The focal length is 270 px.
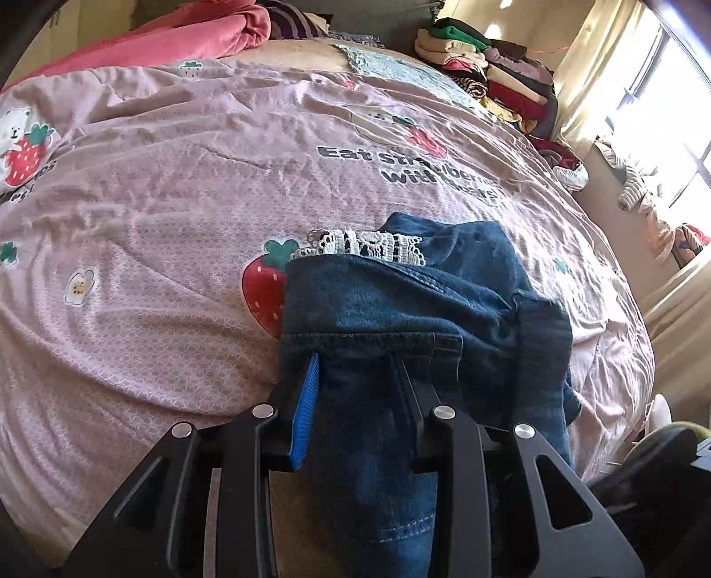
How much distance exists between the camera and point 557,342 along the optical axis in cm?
10.8

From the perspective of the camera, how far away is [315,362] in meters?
0.10

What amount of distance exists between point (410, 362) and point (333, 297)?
4.3 cm

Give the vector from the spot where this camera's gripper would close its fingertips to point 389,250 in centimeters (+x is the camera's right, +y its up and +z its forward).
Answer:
(2.0, 5.8, 1.8)

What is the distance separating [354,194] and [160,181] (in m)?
0.17

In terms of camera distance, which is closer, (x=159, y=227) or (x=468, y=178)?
(x=159, y=227)

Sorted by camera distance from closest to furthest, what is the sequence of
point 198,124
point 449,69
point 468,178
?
point 198,124 < point 468,178 < point 449,69

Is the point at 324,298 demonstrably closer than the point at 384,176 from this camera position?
Yes

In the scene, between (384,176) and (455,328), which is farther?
(384,176)

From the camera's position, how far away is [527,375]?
0.349 feet

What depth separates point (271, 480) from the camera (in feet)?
0.33

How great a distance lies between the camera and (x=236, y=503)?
4.2cm

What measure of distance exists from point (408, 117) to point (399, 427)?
1.391 feet

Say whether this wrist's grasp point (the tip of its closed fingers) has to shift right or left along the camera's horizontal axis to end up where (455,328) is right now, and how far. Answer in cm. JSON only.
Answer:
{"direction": "right", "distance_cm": 4.5}

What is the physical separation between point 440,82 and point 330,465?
1.23m

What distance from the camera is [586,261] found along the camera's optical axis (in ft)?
0.93

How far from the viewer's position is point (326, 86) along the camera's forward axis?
1.096 feet

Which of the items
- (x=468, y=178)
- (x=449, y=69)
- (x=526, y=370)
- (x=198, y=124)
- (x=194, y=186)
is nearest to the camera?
(x=526, y=370)

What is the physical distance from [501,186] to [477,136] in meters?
0.13

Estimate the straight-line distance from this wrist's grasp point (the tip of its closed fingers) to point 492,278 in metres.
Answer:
0.11

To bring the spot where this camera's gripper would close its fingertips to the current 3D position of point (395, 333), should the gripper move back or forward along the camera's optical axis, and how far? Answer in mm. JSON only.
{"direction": "back", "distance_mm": 20}

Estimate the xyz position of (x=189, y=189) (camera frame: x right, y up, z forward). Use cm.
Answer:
(-12.8, 8.1, 17.5)

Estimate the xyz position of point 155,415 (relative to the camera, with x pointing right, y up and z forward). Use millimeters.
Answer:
(-94, -58, 95)

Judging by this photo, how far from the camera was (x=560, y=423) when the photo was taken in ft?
0.31

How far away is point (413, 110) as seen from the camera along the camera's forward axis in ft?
1.22

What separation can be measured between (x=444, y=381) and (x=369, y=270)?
6.1 centimetres

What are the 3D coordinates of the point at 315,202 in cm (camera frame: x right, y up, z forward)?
(-2.9, 6.9, 19.9)
